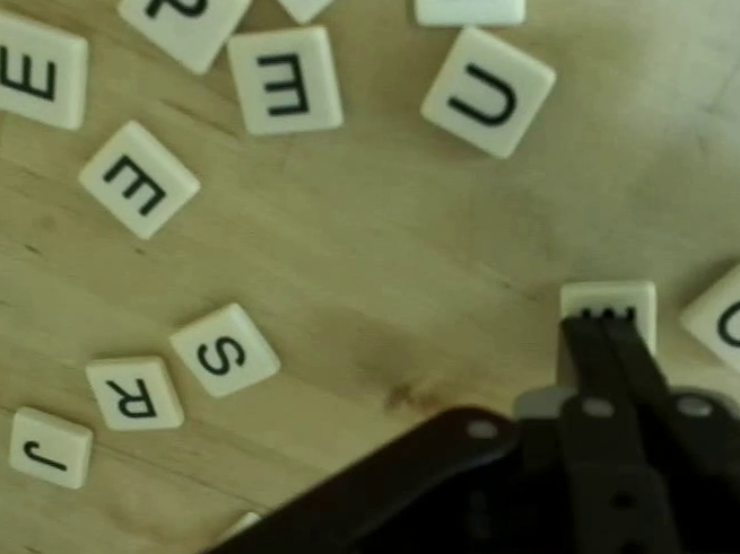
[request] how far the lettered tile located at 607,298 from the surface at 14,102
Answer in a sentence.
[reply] The lettered tile located at 607,298 and the surface at 14,102 sit about 12.4cm from each other.
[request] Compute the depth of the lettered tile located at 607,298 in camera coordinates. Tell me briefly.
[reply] The depth of the lettered tile located at 607,298 is 16.7cm.
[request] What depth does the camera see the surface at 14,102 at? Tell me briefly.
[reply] The depth at the surface at 14,102 is 17.0cm.
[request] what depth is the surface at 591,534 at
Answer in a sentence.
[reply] The camera sees the surface at 591,534 at a depth of 8.9cm.
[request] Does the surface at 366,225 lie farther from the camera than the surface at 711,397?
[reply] yes
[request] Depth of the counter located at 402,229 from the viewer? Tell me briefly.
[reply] The depth at the counter located at 402,229 is 17.0cm.
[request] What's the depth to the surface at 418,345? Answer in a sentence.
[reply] The range from the camera to the surface at 418,345 is 18.2cm.
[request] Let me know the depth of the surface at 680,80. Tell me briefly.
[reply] From the lens, the surface at 680,80 is about 14.5cm away.
